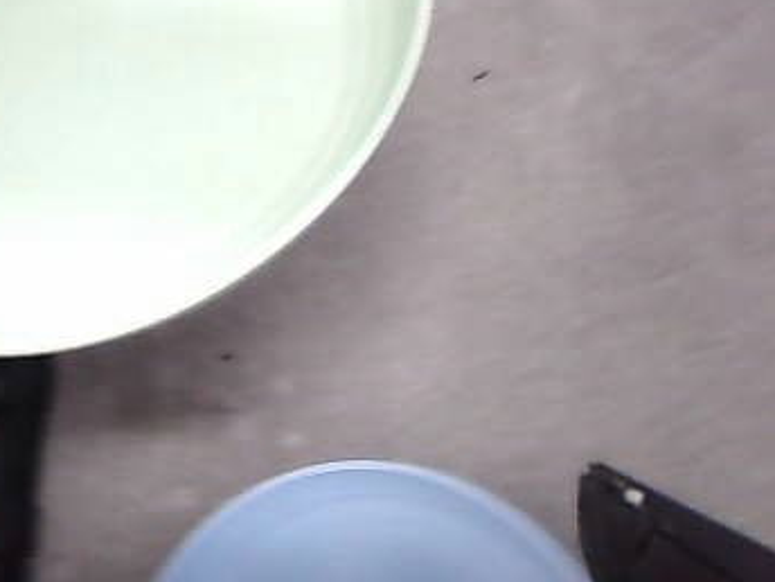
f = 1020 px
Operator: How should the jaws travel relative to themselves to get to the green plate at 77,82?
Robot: Left 5.1 centimeters; up 2.2 centimeters; forward 21.5 centimeters.
